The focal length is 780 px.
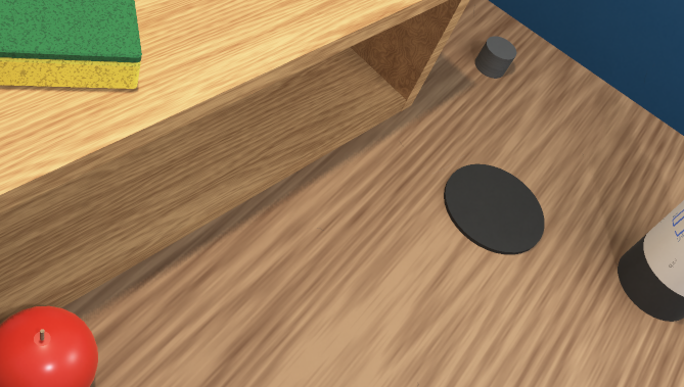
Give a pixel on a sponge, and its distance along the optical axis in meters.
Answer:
[41, 30], 0.423 meters

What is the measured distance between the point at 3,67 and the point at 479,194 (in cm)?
44.2

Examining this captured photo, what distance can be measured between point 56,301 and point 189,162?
159 millimetres

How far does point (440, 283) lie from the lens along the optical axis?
653 millimetres

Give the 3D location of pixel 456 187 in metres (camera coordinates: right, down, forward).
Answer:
(0.105, -0.006, 0.719)

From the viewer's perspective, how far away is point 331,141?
0.688 metres

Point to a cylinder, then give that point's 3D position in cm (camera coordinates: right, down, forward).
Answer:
(495, 57), at (16.0, -14.2, 81.7)

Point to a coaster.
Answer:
(494, 209)

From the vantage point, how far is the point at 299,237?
636 mm

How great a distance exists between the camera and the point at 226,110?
2.203ft

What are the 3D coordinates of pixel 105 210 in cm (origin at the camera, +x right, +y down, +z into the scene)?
(-17.7, 1.3, 57.6)

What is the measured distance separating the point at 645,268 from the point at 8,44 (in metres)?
0.543

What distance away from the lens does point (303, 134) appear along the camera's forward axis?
683 millimetres

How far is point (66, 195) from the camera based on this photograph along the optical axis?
57.3 cm

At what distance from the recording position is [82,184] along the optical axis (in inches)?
22.95

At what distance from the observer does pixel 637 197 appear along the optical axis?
794 mm
